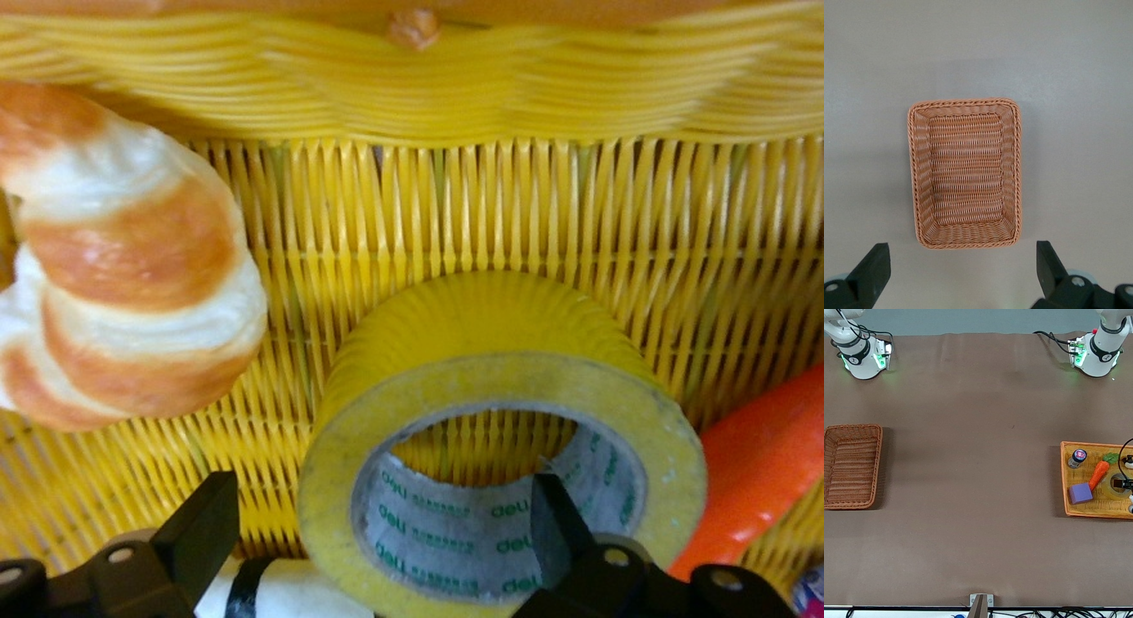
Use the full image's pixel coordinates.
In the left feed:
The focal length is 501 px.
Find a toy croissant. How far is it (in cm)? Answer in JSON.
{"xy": [121, 257], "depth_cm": 10.6}
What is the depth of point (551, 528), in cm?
12.8
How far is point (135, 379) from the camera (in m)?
0.121
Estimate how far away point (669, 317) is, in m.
0.161
